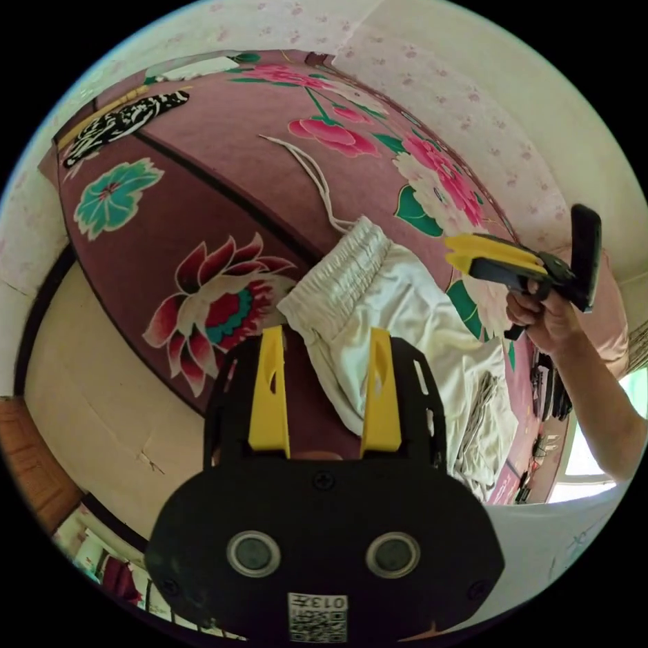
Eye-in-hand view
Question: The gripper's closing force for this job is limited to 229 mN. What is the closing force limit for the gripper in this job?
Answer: 229 mN

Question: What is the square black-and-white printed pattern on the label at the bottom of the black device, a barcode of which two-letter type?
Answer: QR

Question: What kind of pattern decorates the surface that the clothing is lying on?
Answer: Large flowers

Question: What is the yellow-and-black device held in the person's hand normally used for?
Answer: It is used for gripping and picking up objects.

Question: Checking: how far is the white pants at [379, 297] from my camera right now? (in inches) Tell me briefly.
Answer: The camera is separated from the white pants at [379, 297] by 8.2 inches.

